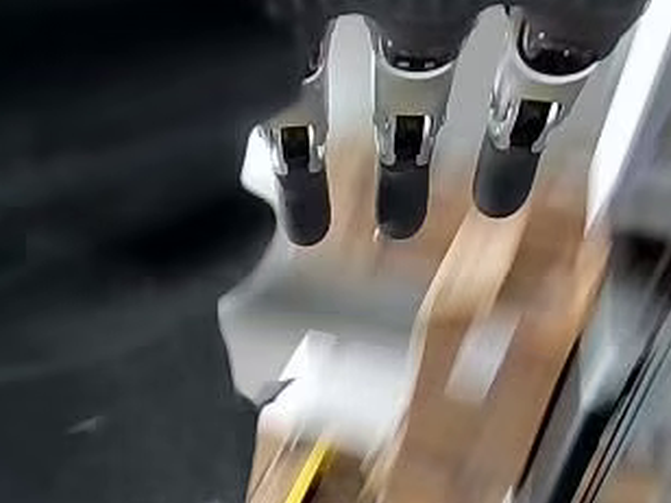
> What's the depth of the surface at [558, 349] in this frame? Report lengths in cm. Number only.
129.4
> I want to know how far the surface at [147, 401] is from the camera. Report lengths in cm. Number only.
7.2
> Tell me the distance from the viewpoint to the surface at [125, 480]. Report lengths in cm. Number only.
7.7
> how far is it the surface at [66, 375] to the surface at [245, 112]
Report lengths in cm. Number only.
3.1
> Please determine how far apart the surface at [147, 401] and the surface at [51, 486] are. Report lengths in cm. Number only.
1.6
